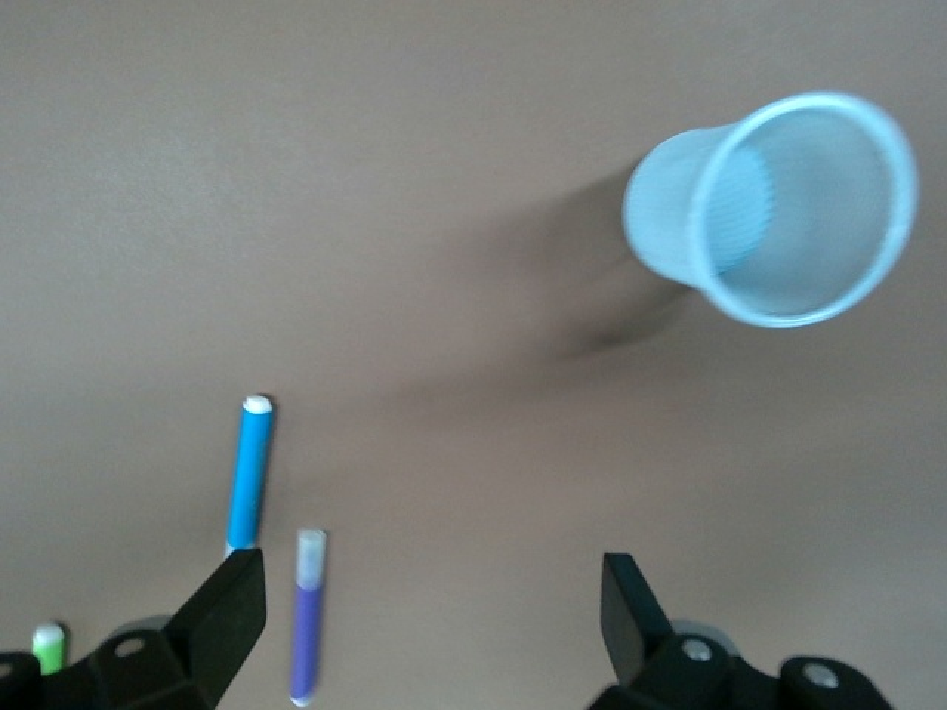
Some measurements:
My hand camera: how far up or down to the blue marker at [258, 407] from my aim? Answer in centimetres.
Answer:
1.1 cm up.
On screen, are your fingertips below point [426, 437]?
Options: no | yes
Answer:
yes
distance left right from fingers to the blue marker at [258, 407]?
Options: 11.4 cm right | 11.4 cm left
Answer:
11.4 cm left
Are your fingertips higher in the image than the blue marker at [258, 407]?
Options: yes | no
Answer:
no
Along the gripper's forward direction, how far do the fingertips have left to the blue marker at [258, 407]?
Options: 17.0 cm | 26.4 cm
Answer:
17.0 cm
